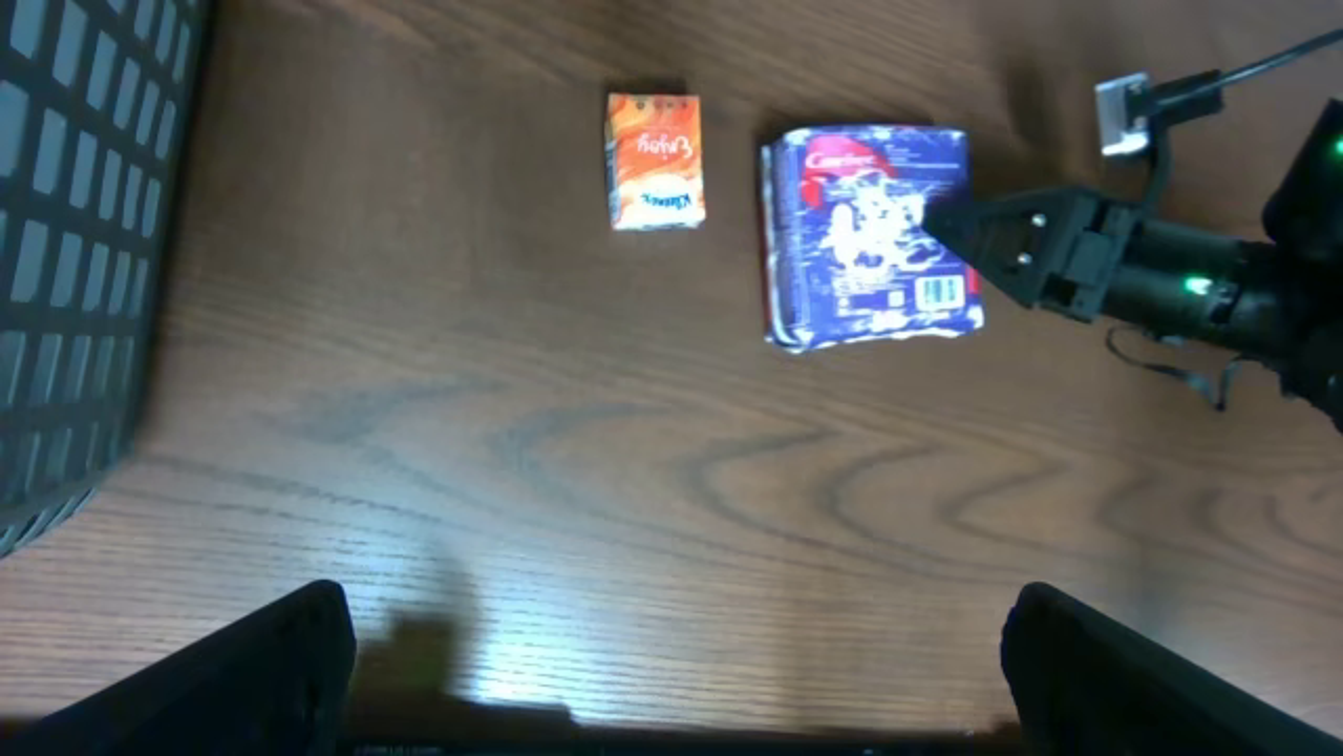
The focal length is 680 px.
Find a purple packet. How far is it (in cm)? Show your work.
Pixel: (869, 282)
Opposite edges: (857, 127), (878, 338)
Apparent span = √((878 - 857)² + (338 - 127)²) = 212 px
Real span ≈ 12.4 cm
Distance from the camera = focal length × real span / apparent span = 680 × 12.4 / 212 = 39.8 cm
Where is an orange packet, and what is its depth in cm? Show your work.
Pixel: (655, 169)
Opposite edges: (651, 95), (658, 227)
Apparent span = √((658 - 651)² + (227 - 95)²) = 132 px
Real span ≈ 7.6 cm
Distance from the camera = focal length × real span / apparent span = 680 × 7.6 / 132 = 39.2 cm
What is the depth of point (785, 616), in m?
0.450
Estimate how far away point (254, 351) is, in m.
0.369
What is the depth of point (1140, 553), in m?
0.525
